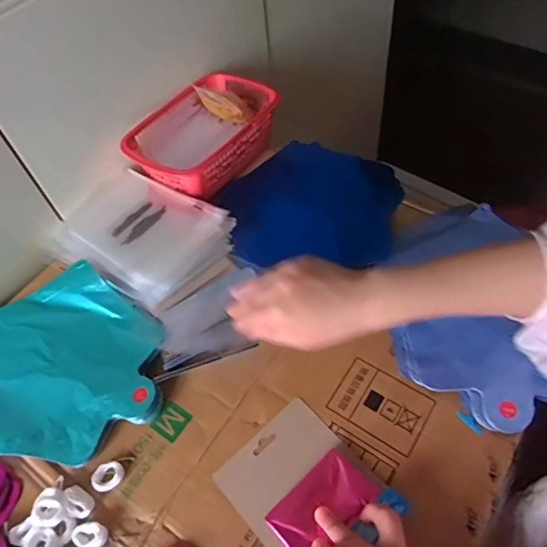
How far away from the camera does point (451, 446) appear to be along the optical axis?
0.465 m

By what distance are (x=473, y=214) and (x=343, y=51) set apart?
898 mm

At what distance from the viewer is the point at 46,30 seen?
59.4 cm

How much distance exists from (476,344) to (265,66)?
587 mm

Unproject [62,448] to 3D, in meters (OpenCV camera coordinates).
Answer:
(-0.212, 0.176, 0.481)

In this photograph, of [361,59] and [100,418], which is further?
[361,59]

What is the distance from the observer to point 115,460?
47.5 centimetres

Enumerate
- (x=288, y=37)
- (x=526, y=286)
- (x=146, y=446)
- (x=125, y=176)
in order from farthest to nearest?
(x=288, y=37), (x=125, y=176), (x=146, y=446), (x=526, y=286)

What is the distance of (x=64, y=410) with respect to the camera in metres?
0.502

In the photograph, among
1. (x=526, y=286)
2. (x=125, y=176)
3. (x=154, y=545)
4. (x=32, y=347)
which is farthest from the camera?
(x=125, y=176)

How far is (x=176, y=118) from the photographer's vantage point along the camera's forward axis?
718 millimetres

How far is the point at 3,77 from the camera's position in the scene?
0.580 m

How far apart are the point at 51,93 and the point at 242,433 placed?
0.494 metres

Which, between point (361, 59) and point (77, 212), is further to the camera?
point (361, 59)

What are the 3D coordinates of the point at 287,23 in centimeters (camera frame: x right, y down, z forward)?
(3.8, -66.7, 127.6)

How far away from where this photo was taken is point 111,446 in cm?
48.7

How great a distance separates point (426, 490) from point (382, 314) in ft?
0.598

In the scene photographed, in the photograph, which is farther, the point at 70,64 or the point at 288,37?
the point at 288,37

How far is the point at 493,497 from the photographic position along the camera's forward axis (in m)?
0.438

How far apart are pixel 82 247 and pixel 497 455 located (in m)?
0.534

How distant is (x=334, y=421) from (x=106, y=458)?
231mm

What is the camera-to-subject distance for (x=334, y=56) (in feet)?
4.402

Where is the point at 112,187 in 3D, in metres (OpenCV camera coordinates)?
(-0.235, -0.125, 0.696)
